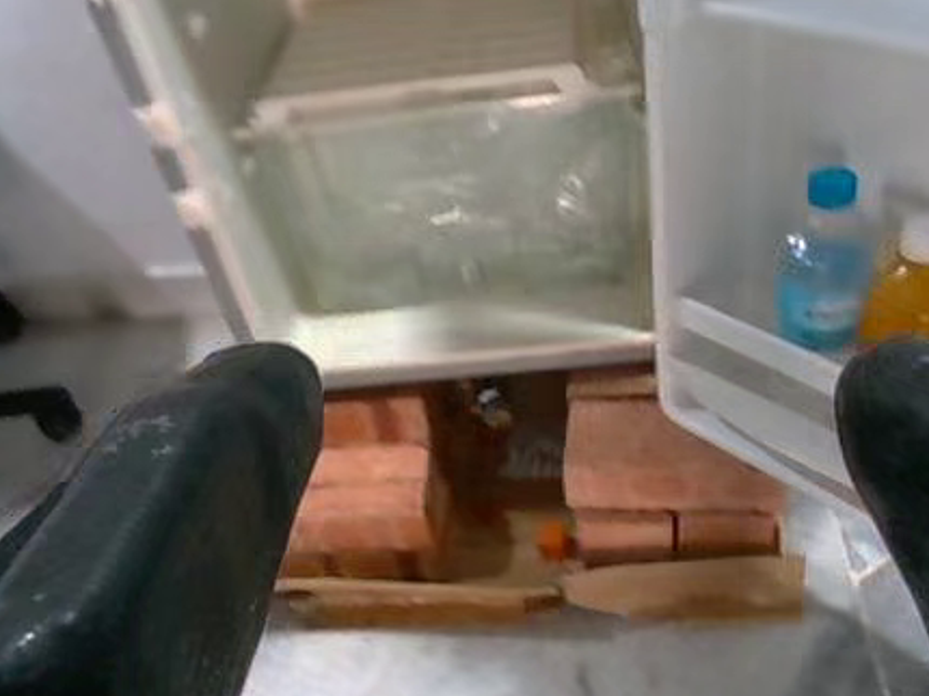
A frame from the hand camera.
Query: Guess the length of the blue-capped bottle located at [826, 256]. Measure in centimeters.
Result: 12.3cm
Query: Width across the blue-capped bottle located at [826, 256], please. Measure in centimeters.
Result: 5.6cm
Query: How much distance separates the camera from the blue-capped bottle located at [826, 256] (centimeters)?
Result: 56.4cm
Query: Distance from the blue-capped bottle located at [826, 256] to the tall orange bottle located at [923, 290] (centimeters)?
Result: 6.3cm
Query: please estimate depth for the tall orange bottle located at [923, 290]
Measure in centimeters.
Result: 53.1cm
